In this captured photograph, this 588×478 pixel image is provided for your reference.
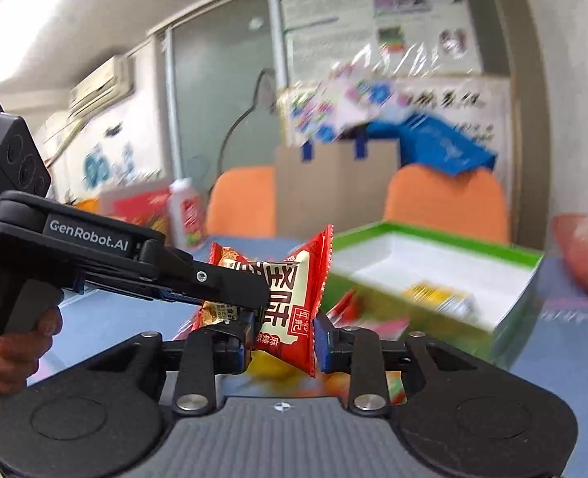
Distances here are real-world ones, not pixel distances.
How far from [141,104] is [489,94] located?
181.2 cm

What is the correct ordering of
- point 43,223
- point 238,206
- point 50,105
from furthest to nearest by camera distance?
1. point 50,105
2. point 238,206
3. point 43,223

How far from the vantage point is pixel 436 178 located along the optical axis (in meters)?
0.728

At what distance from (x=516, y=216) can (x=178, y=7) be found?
1813 mm

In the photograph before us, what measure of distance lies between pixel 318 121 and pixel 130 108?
1.408m

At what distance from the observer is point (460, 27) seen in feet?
2.488

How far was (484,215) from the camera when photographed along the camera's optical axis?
2.183 ft

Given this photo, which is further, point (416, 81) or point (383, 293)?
point (416, 81)

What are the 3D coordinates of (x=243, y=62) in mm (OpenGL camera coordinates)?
(-226, 807, -1209)

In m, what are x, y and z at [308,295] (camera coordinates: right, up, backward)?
(0.007, -0.025, -0.132)

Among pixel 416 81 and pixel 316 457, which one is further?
pixel 416 81

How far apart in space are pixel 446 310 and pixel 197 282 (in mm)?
194

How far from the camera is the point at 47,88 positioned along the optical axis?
1.606 metres

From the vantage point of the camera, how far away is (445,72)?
0.852 metres

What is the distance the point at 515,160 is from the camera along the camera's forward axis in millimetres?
836

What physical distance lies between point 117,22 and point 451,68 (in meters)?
1.626

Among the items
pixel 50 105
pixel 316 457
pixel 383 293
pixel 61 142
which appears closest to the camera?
pixel 316 457

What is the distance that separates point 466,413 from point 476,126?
3.624 ft

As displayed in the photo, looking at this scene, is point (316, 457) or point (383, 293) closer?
point (316, 457)

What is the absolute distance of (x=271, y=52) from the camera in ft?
3.727

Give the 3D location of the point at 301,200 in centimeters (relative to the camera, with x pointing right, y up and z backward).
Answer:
(2.3, 12.5, -98.0)

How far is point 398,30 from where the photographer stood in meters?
0.869

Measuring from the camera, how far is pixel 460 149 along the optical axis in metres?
0.797
